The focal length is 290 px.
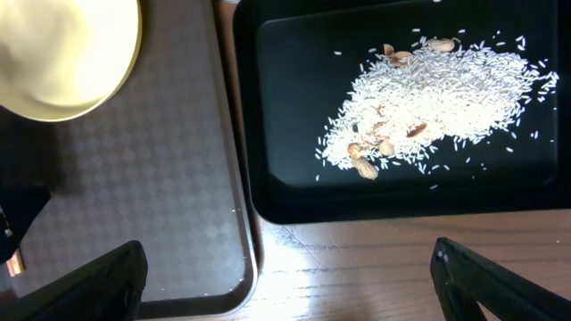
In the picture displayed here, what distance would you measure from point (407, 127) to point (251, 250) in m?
0.184

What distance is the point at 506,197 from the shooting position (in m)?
0.247

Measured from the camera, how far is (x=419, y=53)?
0.808 feet

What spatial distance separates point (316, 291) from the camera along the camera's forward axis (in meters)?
0.285

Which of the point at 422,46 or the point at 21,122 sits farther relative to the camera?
the point at 21,122

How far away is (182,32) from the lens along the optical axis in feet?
0.883

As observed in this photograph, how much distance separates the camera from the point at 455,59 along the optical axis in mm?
243

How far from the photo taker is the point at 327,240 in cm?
27.8

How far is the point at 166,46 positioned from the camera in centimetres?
27.2

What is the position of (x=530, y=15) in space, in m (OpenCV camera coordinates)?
(0.202, -0.117, 0.234)

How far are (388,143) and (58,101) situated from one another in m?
0.323

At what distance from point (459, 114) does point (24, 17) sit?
1.375ft

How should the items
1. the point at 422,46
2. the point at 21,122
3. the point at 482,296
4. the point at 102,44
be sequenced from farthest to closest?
the point at 21,122 → the point at 102,44 → the point at 422,46 → the point at 482,296

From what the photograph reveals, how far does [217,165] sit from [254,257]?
95 millimetres

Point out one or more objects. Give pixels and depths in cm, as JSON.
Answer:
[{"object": "crumbs", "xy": [436, 98], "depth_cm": 24.8}, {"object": "black tray", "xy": [267, 134], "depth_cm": 27.1}]

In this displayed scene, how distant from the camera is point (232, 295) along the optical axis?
0.291m

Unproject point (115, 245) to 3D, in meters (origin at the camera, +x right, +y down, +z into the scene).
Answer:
(-0.177, 0.091, 0.302)

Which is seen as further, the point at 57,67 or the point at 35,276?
the point at 35,276
